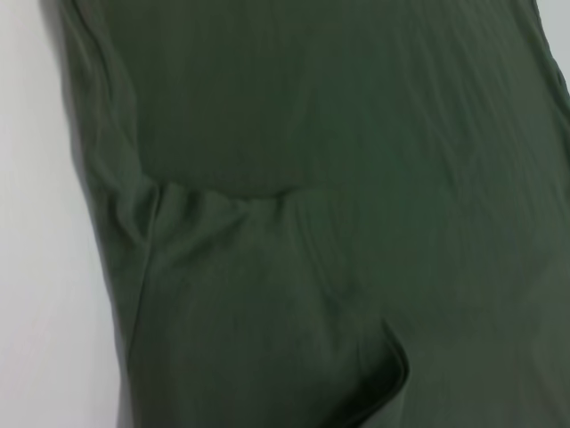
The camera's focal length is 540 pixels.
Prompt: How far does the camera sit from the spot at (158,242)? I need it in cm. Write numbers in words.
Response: Eighteen centimetres

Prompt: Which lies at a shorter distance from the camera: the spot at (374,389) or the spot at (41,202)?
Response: The spot at (41,202)

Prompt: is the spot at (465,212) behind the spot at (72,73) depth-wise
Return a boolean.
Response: True

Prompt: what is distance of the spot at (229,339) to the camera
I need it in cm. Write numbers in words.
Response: Nineteen centimetres

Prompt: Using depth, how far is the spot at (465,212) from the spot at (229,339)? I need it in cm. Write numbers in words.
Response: Twenty centimetres

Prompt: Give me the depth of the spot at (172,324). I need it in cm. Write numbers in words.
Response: Eighteen centimetres

